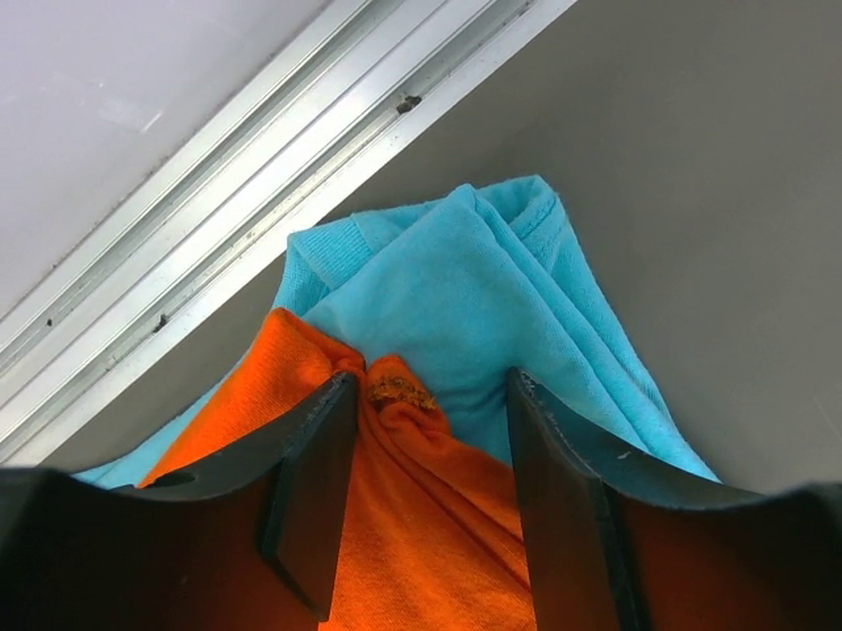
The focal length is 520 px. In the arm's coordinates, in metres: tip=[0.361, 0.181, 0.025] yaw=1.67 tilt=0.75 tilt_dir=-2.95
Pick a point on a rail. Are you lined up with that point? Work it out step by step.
Rail: at (265, 184)
Going straight down, the gripper lands at: (430, 382)
Offset right in the image ≈ -0.059 m
Offset up in the image ≈ 0.061 m
Image right, in the arm's axes = (cos(yaw), sin(yaw)) = (cos(1.67), sin(1.67)) = (-0.099, 0.995)
Image up, in the arm's axes = (-sin(yaw), cos(yaw)) = (-0.995, -0.099)
Move = offset right · image right + offset up · image up = -0.059 · (-0.099, 0.995) + 0.061 · (-0.995, -0.099) = (-0.055, -0.065) m
New position = tip + move = (0.361, 0.181) + (-0.055, -0.065) = (0.306, 0.116) m
Distance to move = √((-0.055)² + (-0.065)²) = 0.085 m
Lined up (within 0.02 m)? 0.085 ≥ 0.02, so no
